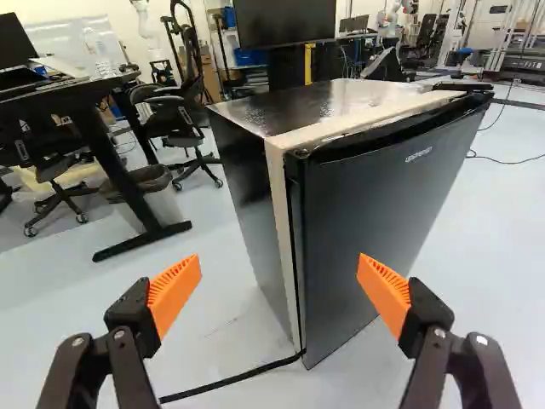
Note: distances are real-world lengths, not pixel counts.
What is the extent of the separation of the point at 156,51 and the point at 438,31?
27.459 ft

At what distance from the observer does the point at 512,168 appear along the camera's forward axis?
159.5cm

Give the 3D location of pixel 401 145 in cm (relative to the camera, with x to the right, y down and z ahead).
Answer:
(18.1, -9.9, 30.4)

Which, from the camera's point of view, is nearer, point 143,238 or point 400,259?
point 400,259

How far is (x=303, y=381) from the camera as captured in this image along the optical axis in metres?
0.684

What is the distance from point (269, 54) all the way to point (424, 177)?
3.966m

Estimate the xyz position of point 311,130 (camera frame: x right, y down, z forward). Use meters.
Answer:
(0.043, -0.113, 0.286)

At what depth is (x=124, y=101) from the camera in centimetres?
184.2

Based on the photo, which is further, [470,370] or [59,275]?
[59,275]

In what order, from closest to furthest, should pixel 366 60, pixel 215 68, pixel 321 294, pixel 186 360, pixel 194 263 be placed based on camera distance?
pixel 194 263
pixel 321 294
pixel 186 360
pixel 215 68
pixel 366 60

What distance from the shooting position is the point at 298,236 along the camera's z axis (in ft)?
1.040

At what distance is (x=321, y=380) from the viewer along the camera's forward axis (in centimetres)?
68.1

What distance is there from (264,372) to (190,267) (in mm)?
760

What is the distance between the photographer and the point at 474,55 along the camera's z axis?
16.453ft

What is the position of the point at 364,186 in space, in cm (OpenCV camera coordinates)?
(12.8, -3.9, 31.0)

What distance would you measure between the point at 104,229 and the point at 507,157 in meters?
3.343

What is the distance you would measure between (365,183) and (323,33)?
13.026 ft

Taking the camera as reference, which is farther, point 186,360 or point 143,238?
point 143,238

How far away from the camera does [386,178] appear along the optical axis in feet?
1.077

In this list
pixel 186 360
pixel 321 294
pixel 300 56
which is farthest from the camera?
pixel 300 56

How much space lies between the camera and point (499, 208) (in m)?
1.251

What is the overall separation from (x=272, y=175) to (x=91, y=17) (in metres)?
4.251

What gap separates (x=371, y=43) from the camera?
5.465m
